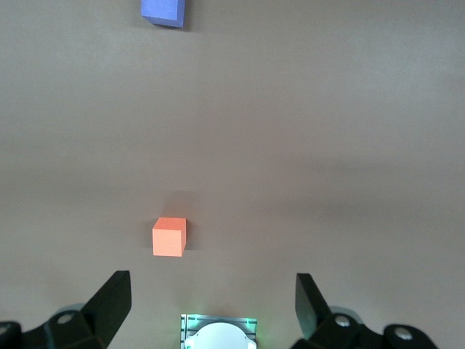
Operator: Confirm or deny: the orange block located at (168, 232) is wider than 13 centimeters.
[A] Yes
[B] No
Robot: [B]
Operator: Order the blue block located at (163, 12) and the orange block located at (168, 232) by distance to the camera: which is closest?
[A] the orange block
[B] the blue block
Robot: [B]
